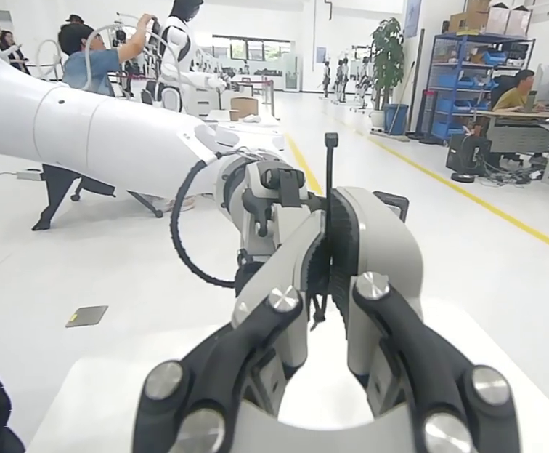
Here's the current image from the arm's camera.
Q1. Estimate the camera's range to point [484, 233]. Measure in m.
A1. 2.21 m

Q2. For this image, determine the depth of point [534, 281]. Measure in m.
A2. 1.67 m

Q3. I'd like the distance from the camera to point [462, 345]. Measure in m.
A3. 0.48 m

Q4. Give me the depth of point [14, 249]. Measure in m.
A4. 2.18 m

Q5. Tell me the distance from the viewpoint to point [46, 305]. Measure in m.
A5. 1.70 m

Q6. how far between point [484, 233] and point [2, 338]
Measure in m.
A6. 2.77 m

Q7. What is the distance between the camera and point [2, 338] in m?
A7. 1.53 m

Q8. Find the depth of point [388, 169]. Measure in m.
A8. 3.64 m

